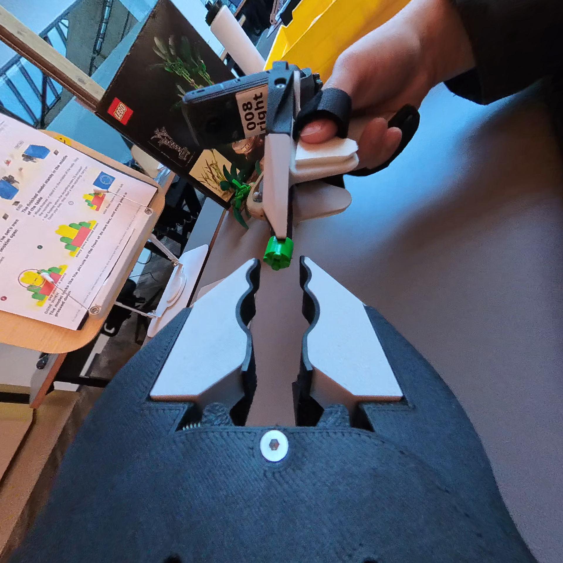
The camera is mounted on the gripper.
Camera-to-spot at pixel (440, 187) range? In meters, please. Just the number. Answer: 0.21
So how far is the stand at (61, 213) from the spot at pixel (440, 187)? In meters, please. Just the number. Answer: 0.54
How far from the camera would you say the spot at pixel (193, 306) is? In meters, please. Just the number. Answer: 0.10
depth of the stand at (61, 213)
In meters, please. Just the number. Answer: 0.39
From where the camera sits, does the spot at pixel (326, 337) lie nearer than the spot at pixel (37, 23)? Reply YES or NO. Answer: YES.
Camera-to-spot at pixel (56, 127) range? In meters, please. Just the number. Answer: 3.38
